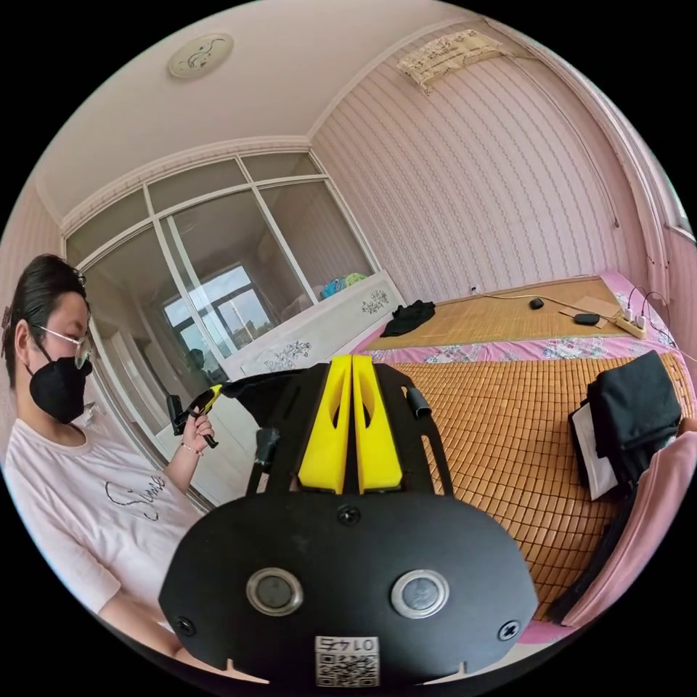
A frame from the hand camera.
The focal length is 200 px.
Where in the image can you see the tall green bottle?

not in view

Depth estimate for the surface at <484, 238>, please. I need it in inches.

42.4 inches

What's the camera's distance to the bed at <507, 428>, in inches?

16.5 inches

